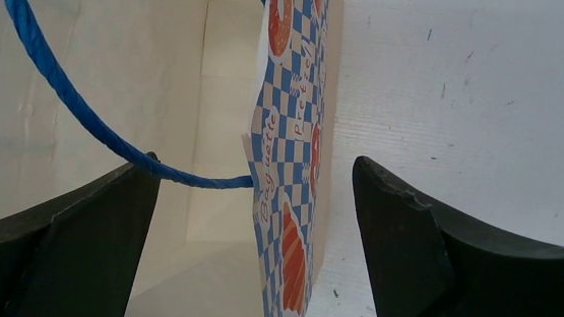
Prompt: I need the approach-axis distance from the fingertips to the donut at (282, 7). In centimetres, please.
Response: 6.9 cm

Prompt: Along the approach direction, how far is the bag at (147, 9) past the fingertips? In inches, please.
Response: 6.3 in

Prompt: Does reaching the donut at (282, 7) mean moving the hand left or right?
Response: Right

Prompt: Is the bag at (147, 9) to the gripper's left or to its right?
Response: Left

